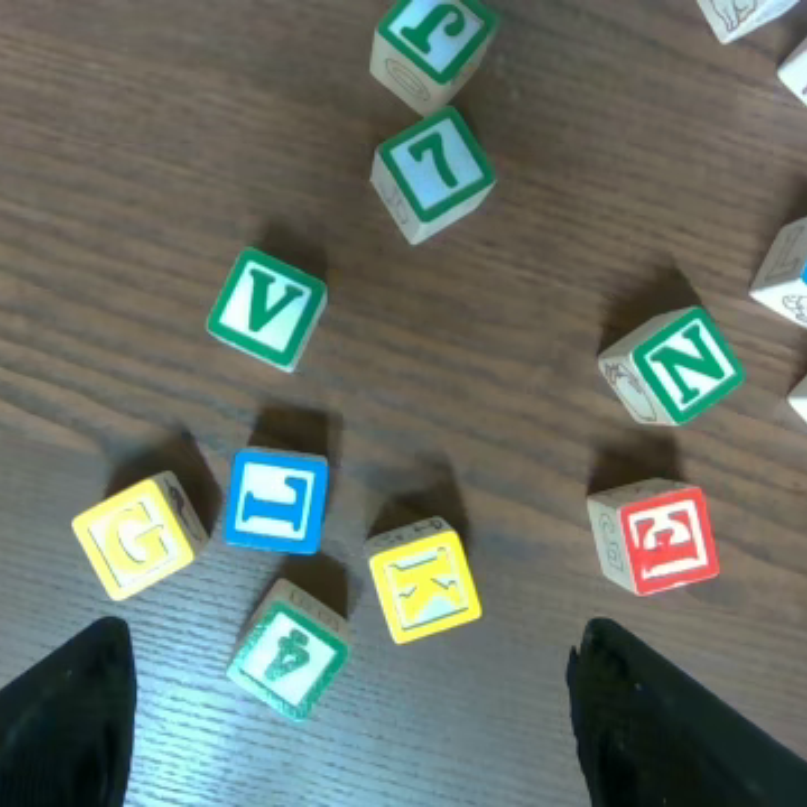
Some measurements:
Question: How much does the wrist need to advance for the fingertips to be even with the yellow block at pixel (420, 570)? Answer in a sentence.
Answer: Measured along the approach axis, the fingertips are short of the yellow block at pixel (420, 570) by 12 cm.

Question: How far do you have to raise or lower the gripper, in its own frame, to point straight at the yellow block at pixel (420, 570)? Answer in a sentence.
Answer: The gripper's vertical error to the yellow block at pixel (420, 570), expressed in its own frame, is 8 cm down.

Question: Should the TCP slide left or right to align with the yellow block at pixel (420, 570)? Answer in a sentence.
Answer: With the gripper as reference, the yellow block at pixel (420, 570) sits to the right.

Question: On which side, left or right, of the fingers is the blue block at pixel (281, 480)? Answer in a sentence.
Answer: The side of the gripper that the blue block at pixel (281, 480) is on is the left.

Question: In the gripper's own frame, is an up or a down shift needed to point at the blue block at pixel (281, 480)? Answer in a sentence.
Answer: To aim directly at the blue block at pixel (281, 480), the end effector must shift, in its own frame, down.

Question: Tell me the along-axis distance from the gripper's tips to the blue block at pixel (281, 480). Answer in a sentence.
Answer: To be level with the blue block at pixel (281, 480), the gripper must still advance 13 cm.

